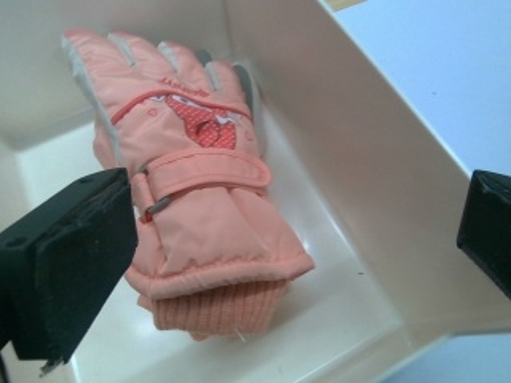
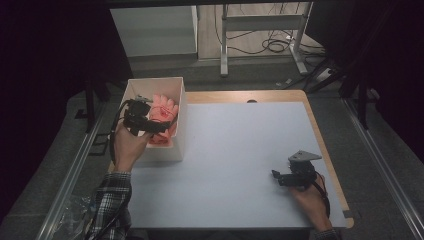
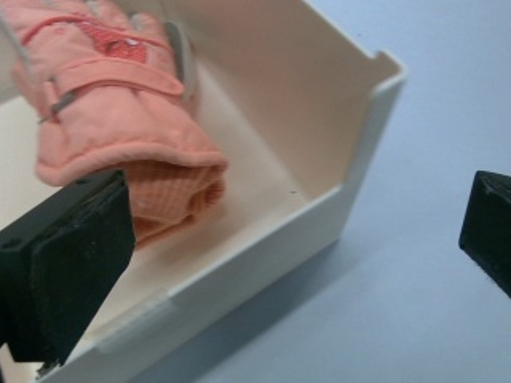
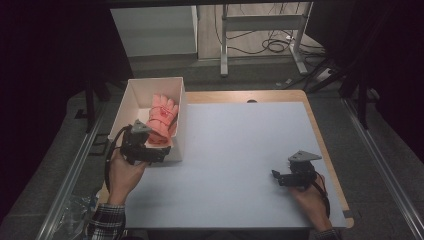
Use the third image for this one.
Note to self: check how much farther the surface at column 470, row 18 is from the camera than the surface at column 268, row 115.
The depth gap between the surface at column 268, row 115 and the farther surface at column 470, row 18 is 82 mm.

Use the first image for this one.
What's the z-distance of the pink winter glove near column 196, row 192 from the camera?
The z-distance from the camera to the pink winter glove near column 196, row 192 is 162 mm.

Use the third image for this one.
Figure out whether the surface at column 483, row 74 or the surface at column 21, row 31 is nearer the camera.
Of the surface at column 21, row 31 and the surface at column 483, row 74, nearest the camera position is the surface at column 21, row 31.

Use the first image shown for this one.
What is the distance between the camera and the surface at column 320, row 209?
The surface at column 320, row 209 has a depth from the camera of 261 mm.

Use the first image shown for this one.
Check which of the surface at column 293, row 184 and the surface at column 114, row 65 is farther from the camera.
Of the surface at column 293, row 184 and the surface at column 114, row 65, the more distant from the viewpoint is the surface at column 293, row 184.

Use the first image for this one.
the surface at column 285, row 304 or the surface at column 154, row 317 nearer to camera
Depth-wise, of the surface at column 285, row 304 and the surface at column 154, row 317, the nearer is the surface at column 154, row 317.

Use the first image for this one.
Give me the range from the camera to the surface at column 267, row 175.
The distance from the camera to the surface at column 267, row 175 comes out to 193 mm.

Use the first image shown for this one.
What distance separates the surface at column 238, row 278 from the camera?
Along the camera's viewing axis, the surface at column 238, row 278 is 147 mm out.

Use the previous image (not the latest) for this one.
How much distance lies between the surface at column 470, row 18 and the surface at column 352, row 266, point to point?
The segment joining the surface at column 470, row 18 and the surface at column 352, row 266 has a length of 283 mm.

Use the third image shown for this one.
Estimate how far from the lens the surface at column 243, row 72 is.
The surface at column 243, row 72 appears at a camera distance of 249 mm.

